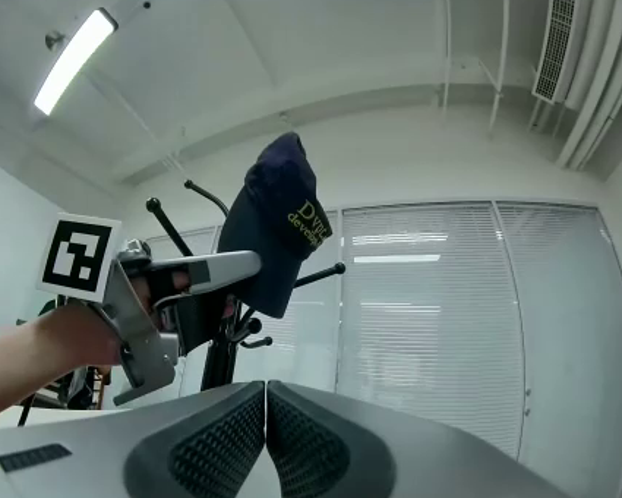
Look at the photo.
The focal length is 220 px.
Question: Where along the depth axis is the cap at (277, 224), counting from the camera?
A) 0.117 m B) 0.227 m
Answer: B) 0.227 m

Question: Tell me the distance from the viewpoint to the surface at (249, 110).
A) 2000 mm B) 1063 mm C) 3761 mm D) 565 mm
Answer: A) 2000 mm

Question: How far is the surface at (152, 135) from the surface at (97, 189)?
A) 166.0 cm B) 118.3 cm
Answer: B) 118.3 cm

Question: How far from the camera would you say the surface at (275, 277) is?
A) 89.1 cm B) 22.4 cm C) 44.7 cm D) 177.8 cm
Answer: B) 22.4 cm

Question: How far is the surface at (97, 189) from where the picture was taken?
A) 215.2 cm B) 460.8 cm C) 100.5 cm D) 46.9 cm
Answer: A) 215.2 cm

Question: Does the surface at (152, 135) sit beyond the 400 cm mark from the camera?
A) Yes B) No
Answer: B) No

